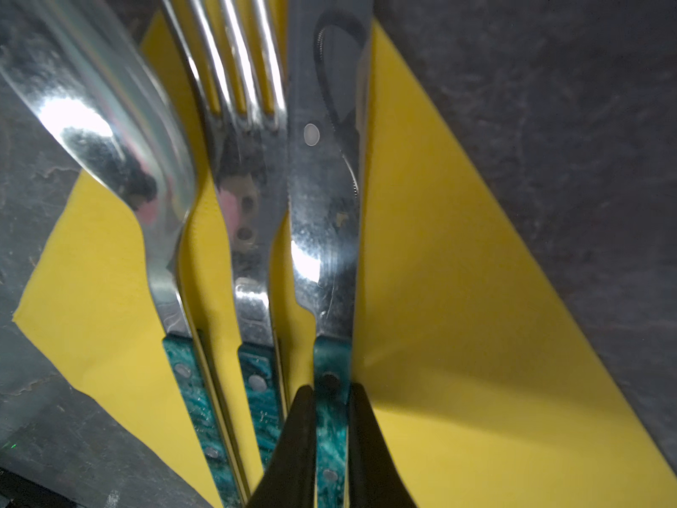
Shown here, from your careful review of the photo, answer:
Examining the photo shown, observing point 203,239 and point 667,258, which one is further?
point 203,239

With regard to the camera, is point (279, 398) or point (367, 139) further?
point (279, 398)

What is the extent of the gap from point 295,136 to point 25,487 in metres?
0.392

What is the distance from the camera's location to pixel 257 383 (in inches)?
3.60

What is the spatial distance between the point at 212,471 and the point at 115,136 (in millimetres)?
136

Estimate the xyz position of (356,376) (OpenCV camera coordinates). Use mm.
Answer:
(6, 38, 95)

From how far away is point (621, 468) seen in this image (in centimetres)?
8.6

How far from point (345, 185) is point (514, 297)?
4.9 cm

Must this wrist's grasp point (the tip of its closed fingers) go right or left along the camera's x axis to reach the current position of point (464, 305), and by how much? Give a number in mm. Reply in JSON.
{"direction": "right", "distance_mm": 36}

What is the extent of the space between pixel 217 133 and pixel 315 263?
38 millimetres

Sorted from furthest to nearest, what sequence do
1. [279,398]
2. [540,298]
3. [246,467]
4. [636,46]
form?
[246,467] → [279,398] → [540,298] → [636,46]

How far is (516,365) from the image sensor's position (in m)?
0.080

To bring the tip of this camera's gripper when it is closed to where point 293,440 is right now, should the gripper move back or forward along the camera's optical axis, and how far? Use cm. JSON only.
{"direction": "back", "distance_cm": 2.5}

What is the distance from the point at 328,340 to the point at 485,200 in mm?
53

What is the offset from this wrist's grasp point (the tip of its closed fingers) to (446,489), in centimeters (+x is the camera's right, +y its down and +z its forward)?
(4.3, 3.5, 1.3)

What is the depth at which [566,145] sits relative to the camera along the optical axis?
5.7 cm

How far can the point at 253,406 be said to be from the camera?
98 millimetres

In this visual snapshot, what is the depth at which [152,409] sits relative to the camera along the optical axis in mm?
138

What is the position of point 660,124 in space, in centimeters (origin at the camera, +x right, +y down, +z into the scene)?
(5.9, -2.2, 5.2)

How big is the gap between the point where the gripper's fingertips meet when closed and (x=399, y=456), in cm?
3.6

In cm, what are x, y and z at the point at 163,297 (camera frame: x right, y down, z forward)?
(-5.6, 1.3, 9.0)

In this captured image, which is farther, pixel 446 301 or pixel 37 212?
pixel 37 212

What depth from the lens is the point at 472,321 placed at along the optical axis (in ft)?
0.254

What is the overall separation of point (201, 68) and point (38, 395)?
220mm

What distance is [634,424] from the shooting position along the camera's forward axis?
0.079m

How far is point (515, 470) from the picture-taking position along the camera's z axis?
0.317ft

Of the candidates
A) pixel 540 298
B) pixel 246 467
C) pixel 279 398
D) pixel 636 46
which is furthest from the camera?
pixel 246 467
